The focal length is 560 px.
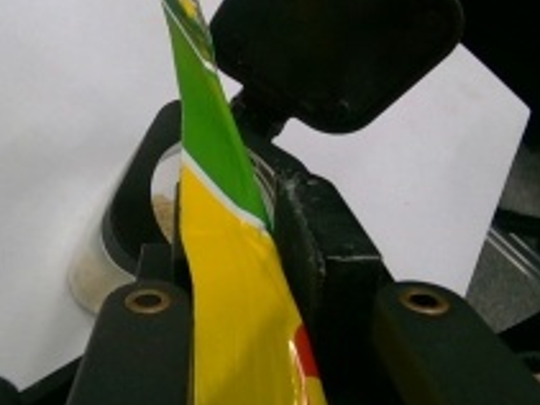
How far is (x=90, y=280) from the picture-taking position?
0.230m

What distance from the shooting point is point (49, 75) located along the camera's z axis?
28.1cm

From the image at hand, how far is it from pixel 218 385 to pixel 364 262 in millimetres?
27

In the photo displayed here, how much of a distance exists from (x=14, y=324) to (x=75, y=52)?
150 mm

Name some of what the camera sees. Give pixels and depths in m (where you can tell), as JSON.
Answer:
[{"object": "open black flip lid", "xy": [336, 21], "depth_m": 0.196}, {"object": "small clear container", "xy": [106, 267]}, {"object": "bag", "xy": [229, 324], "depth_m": 0.081}]

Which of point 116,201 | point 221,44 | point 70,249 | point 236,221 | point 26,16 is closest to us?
point 236,221

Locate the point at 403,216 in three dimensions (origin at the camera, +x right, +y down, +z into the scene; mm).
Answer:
(83, 9, 370)

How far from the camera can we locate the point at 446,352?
0.070 metres

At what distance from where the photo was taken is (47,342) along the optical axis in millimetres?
233

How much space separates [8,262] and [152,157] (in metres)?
0.093

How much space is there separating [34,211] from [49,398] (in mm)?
202

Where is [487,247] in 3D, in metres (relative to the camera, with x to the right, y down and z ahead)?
(0.513, 0.108, 1.407)

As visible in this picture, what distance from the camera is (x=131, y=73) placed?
308mm

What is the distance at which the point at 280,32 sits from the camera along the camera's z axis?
0.204 meters

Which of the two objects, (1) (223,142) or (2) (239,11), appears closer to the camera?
(1) (223,142)

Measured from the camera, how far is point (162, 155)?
8.02 inches

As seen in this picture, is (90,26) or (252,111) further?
(90,26)

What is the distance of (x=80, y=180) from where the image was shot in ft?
0.880
